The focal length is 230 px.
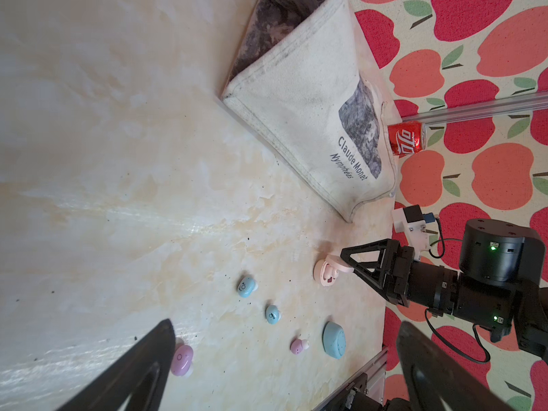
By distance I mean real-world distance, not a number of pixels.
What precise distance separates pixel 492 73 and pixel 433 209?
1.256 ft

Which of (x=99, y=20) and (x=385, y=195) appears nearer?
(x=99, y=20)

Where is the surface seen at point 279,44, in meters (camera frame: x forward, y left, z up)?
(0.197, -0.005, 0.131)

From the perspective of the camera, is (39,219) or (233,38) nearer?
(39,219)

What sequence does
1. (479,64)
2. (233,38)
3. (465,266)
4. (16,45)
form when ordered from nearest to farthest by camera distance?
(16,45), (233,38), (465,266), (479,64)

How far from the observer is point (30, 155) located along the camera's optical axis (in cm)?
14.1

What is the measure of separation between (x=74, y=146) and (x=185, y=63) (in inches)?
4.27

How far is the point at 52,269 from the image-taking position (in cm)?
15.0

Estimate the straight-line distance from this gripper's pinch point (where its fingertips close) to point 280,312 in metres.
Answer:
0.239

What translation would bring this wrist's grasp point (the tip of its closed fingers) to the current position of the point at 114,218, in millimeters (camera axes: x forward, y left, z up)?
(76, 120, 40)

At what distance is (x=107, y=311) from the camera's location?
0.564 feet

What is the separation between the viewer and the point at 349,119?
0.941 feet

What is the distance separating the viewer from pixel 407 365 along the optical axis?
0.086 metres

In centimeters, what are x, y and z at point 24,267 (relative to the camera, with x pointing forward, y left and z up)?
(14.1, 14.4, -3.4)

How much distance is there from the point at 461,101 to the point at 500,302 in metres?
0.702

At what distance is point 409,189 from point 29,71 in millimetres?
903

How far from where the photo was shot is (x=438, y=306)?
0.283m

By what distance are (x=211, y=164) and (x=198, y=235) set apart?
0.214 feet

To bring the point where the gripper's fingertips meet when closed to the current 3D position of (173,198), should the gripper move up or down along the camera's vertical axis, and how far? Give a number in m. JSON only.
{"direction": "up", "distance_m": 0.055}

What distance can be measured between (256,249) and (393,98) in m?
0.738

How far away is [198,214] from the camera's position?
0.724 ft

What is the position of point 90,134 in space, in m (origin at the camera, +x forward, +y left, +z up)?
(0.160, 0.123, 0.045)

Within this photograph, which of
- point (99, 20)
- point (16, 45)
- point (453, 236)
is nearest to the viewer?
point (16, 45)

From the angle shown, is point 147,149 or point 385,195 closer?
point 147,149

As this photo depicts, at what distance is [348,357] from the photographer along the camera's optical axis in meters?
0.499

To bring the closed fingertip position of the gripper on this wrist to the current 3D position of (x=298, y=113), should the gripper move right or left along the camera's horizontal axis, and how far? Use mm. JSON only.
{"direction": "right", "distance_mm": 21}

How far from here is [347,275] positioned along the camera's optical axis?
0.479 m
